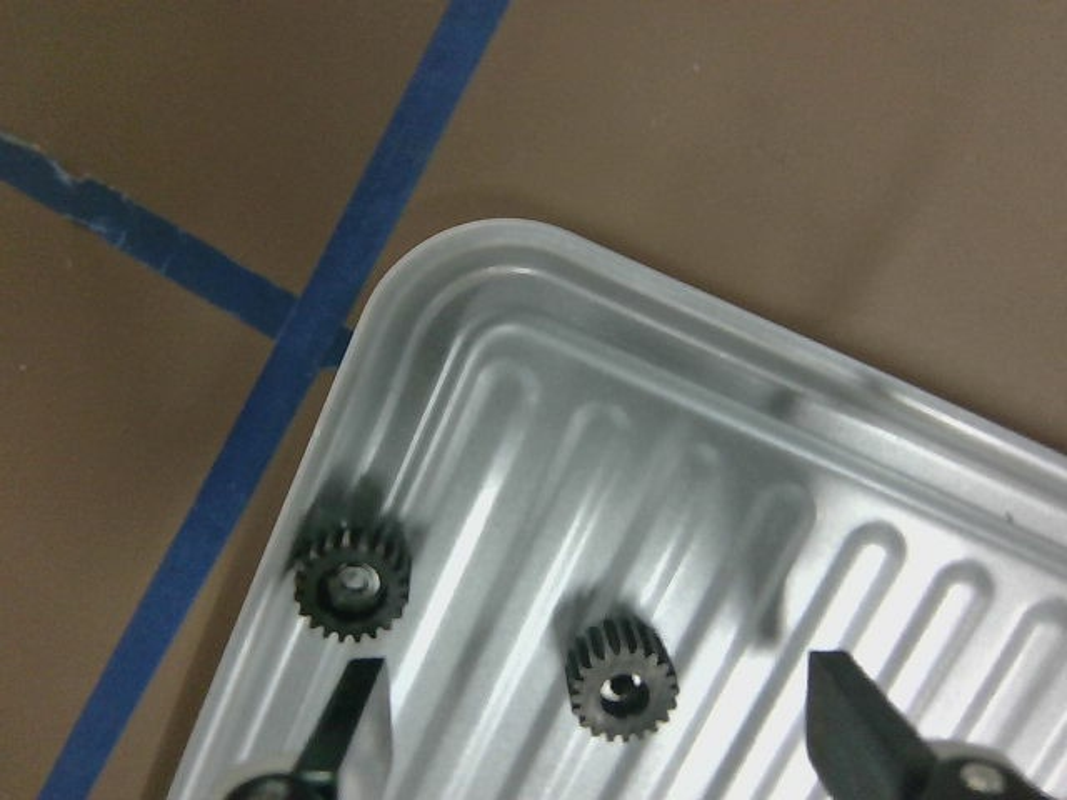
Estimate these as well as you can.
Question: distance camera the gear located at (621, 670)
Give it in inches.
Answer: 5.8 inches.

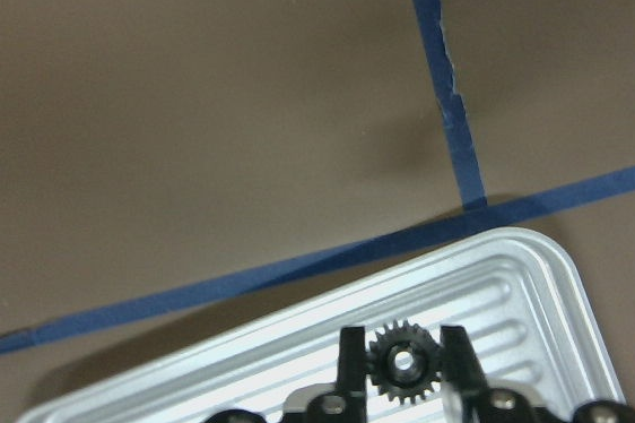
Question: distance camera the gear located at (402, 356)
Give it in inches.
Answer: 5.7 inches.

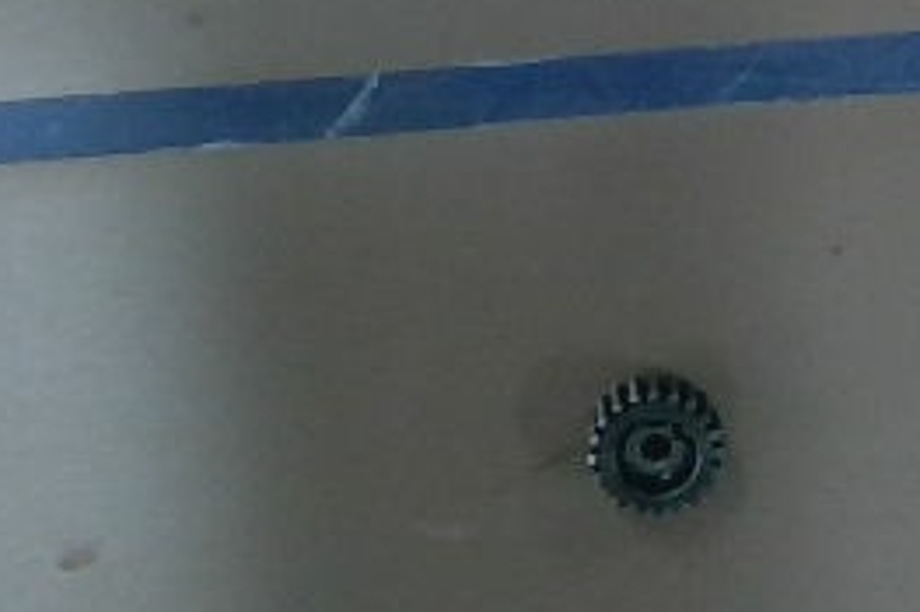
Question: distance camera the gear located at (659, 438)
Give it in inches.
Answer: 10.5 inches.

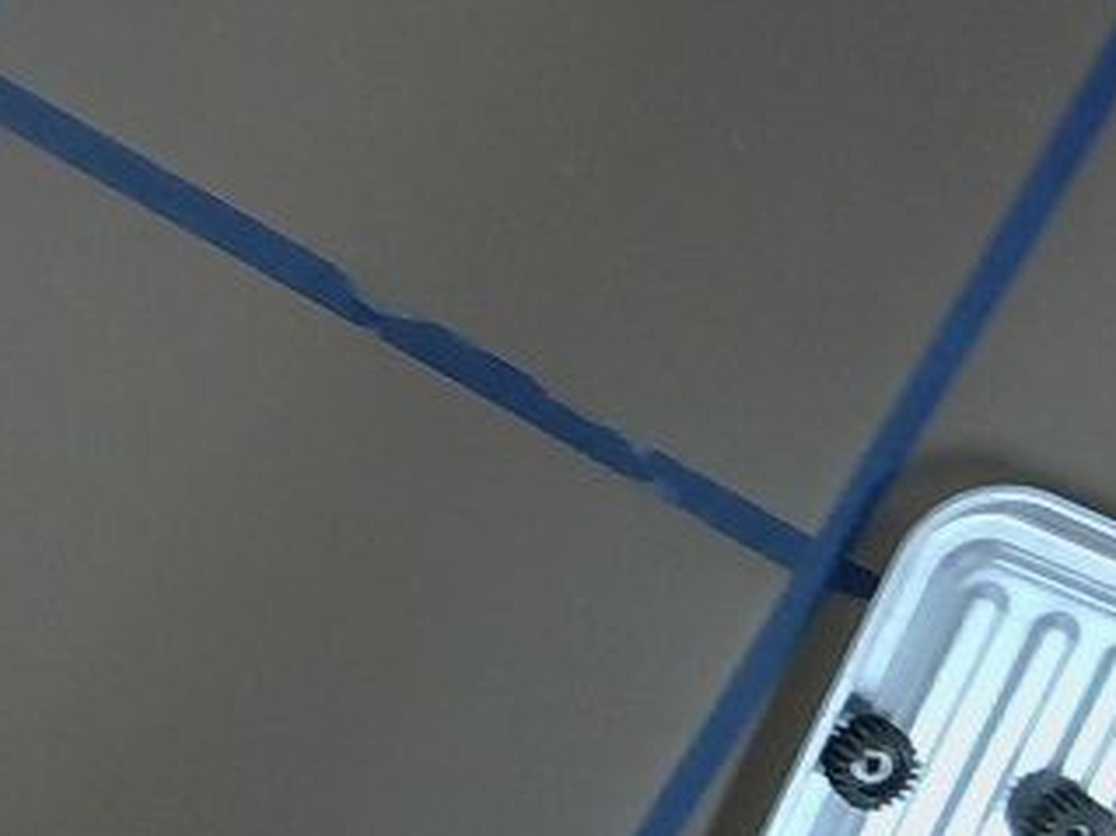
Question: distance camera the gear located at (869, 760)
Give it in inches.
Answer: 15.7 inches.

